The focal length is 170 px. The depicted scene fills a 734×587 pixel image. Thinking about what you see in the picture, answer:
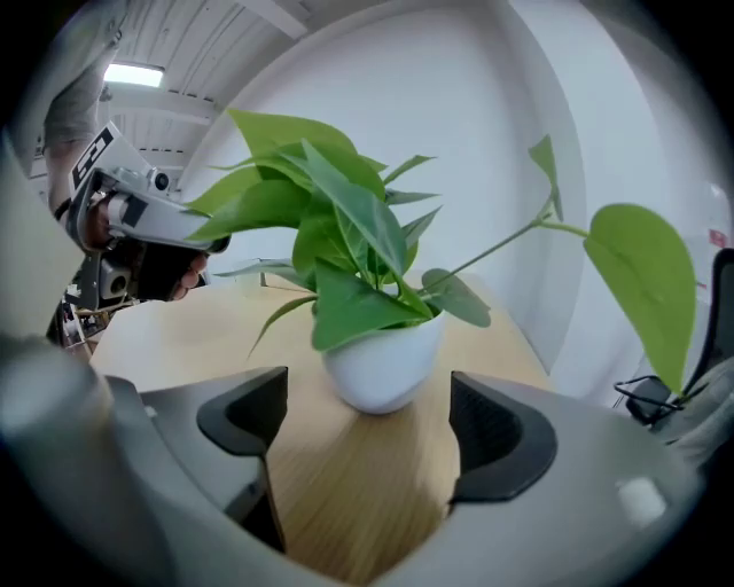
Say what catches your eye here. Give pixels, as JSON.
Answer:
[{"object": "white round pot", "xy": [384, 360]}]

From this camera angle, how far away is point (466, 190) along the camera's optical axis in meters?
0.610

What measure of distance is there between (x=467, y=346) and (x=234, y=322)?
387 millimetres

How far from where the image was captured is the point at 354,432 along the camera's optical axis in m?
0.124

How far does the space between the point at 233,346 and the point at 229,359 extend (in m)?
0.029

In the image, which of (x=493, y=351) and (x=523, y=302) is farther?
(x=523, y=302)

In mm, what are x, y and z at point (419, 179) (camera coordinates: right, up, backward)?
(227, 486, -681)

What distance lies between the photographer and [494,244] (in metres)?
0.612

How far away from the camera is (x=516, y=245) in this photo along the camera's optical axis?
22.43 inches

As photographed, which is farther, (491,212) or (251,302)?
(491,212)

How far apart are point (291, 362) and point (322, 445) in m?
0.109

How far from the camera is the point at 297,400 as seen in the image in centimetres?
15.1

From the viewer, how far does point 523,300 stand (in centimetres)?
59.8

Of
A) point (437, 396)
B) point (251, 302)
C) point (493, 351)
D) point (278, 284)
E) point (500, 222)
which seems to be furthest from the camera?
point (500, 222)

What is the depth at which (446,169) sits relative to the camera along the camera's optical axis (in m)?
0.619

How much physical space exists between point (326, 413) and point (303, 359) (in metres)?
0.082

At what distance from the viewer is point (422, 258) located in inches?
29.96

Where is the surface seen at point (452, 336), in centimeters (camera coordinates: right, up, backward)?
(12.7, -7.3, -24.1)
